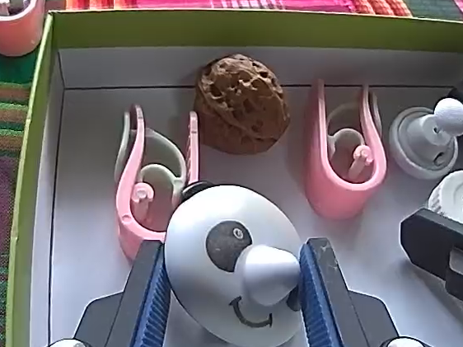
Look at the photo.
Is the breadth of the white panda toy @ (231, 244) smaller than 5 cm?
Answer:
Yep.
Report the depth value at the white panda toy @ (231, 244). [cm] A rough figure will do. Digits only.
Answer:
11
